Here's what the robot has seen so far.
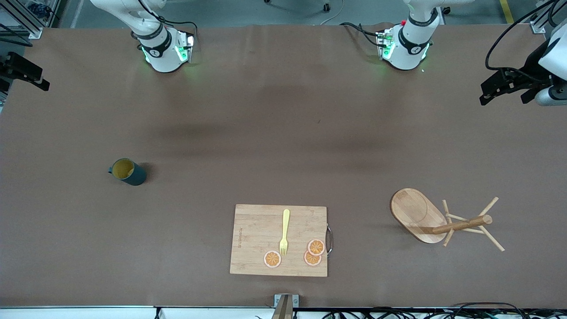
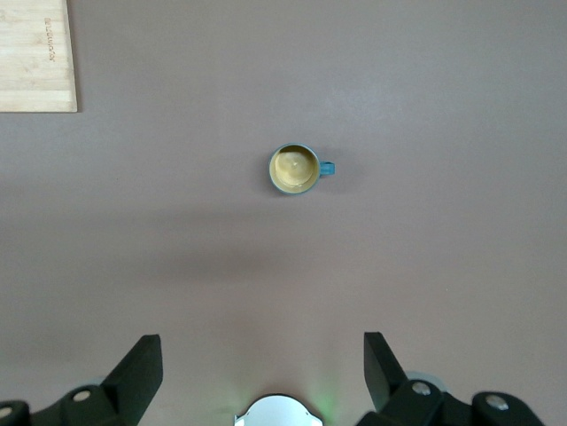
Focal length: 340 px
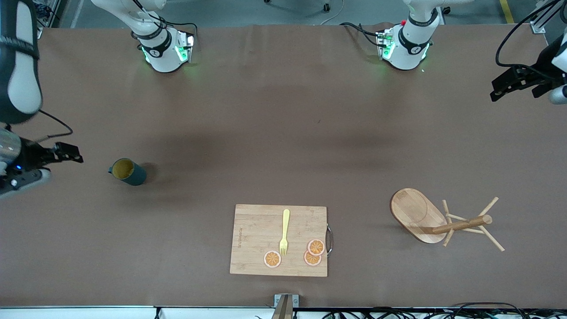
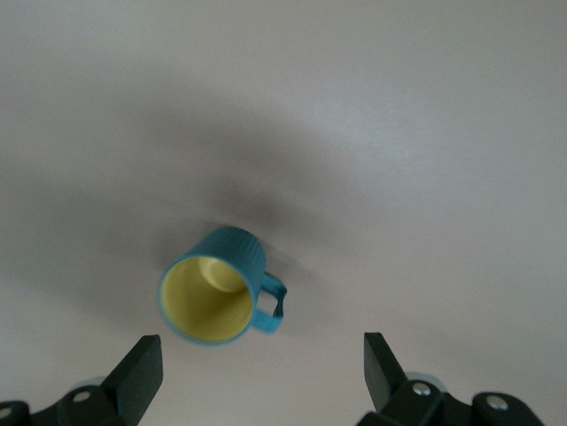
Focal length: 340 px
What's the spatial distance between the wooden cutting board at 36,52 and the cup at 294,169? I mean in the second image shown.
50.1cm
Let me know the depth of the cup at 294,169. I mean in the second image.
61.9cm
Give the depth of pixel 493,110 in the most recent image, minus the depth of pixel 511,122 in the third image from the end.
-28.2cm
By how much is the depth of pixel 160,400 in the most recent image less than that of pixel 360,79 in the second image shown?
18.1cm
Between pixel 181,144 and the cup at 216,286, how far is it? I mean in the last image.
15.2cm
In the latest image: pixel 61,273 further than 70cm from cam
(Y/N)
N
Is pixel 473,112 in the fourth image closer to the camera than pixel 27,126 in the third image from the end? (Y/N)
Y
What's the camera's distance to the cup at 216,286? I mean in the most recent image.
36.7cm
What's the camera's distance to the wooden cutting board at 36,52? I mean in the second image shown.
59.9cm
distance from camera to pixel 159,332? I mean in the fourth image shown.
39.2cm
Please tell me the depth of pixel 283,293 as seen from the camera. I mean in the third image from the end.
67.1cm
